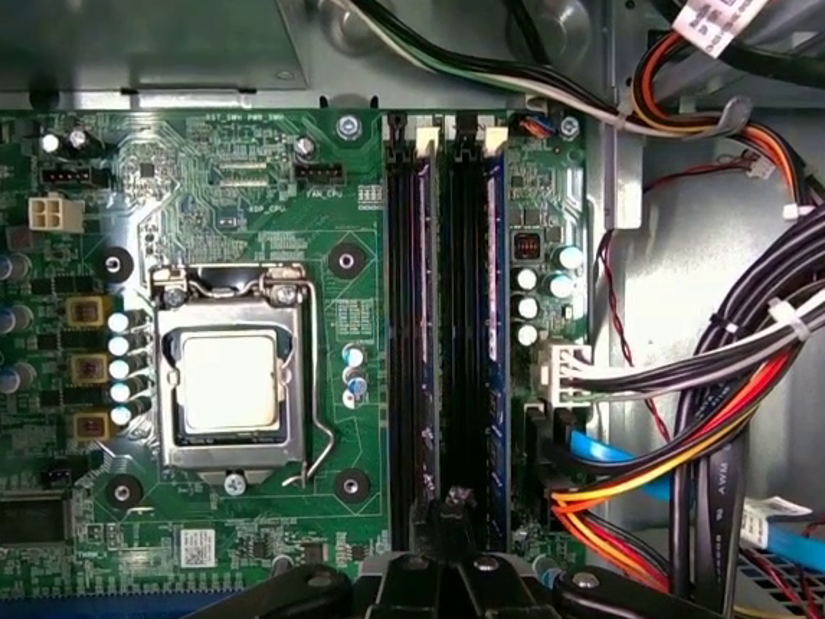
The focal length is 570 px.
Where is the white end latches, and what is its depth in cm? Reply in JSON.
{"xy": [494, 138], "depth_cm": 16.8}
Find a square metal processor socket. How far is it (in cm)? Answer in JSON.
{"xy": [228, 382], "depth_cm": 18.2}
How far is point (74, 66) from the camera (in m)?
0.169
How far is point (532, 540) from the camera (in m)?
0.188
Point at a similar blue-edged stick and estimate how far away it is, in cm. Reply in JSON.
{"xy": [494, 310], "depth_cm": 17.2}
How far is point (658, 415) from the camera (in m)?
0.209
